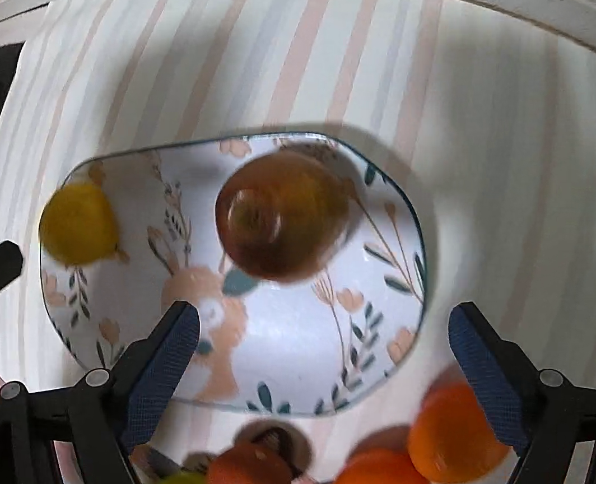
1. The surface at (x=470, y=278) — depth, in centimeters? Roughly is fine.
Roughly 19 cm from the viewpoint.
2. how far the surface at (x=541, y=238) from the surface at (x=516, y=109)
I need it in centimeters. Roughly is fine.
Around 8 cm.
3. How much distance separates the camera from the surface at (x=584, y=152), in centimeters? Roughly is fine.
Around 17 cm.
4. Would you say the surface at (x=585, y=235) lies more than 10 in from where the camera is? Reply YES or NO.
NO
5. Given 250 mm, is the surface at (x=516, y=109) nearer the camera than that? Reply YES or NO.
YES
